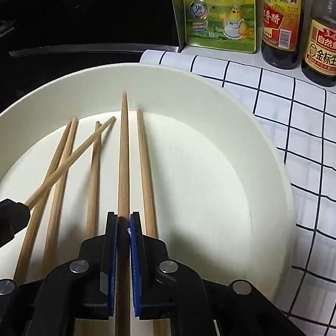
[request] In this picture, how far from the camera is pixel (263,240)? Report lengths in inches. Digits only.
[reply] 5.6
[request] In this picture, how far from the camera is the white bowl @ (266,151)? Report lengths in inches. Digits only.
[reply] 5.8
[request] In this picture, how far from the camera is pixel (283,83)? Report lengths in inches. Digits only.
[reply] 10.4
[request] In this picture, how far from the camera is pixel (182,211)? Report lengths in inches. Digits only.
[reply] 7.3
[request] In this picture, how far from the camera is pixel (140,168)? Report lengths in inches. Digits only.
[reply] 8.3
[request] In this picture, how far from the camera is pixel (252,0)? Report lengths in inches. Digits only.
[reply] 11.4
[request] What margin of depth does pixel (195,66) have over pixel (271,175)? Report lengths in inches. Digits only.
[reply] 6.2
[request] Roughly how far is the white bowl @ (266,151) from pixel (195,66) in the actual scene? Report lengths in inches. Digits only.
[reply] 7.9
